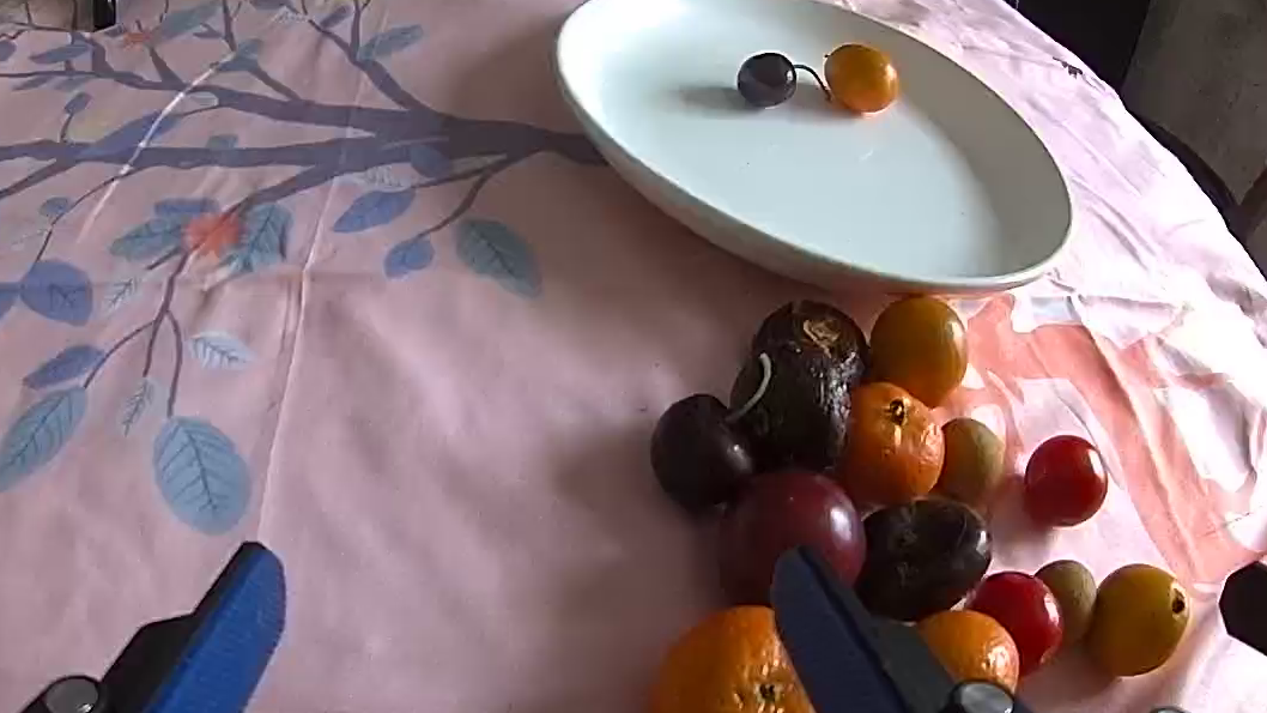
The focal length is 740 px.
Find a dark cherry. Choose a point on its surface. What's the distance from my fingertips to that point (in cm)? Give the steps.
Where the fingertips would meet: pixel (525, 544), depth ≈ 13.1 cm
Dark cherry: pixel (702, 459), depth ≈ 19.0 cm
Forward = object depth - fingertip depth = 19.0 - 13.1 = 5.9 cm
Right of the fingertips ≈ 4.7 cm
Down from the fingertips ≈ -0.6 cm
Straight-line distance = √(forward² + right² + down²) = √(5.9² + 4.7² + (-0.6)²) = 7.6 cm
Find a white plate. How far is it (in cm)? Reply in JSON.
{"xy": [941, 194], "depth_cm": 30.5}
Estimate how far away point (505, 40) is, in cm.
36.9
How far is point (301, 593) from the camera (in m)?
0.178
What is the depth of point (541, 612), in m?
0.180
